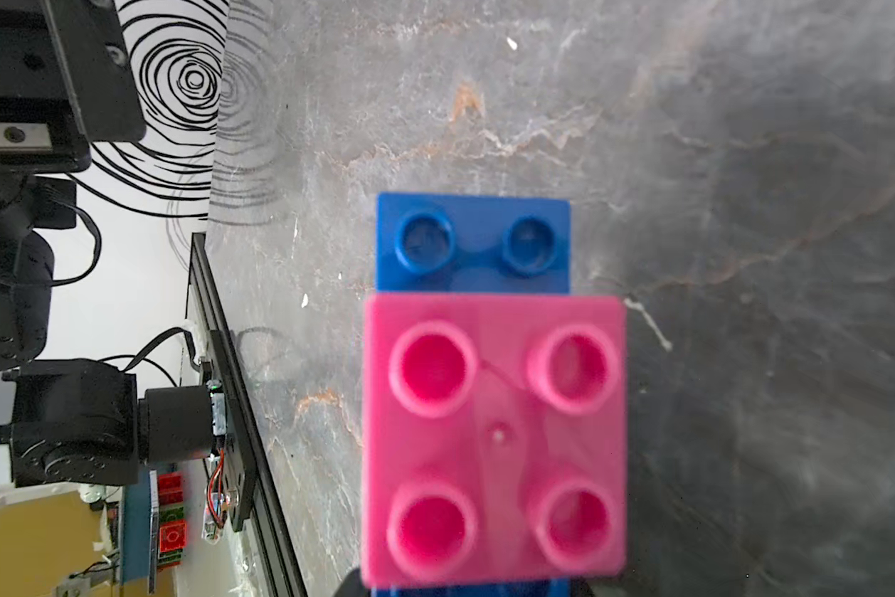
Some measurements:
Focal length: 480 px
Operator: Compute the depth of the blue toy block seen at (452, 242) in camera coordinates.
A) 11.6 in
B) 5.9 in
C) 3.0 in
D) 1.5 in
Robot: C)
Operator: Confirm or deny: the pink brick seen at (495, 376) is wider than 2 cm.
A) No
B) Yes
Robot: B)
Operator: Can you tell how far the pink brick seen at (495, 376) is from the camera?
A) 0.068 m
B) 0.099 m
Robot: A)
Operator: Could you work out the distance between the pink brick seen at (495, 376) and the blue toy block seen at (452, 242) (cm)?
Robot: 2.2 cm
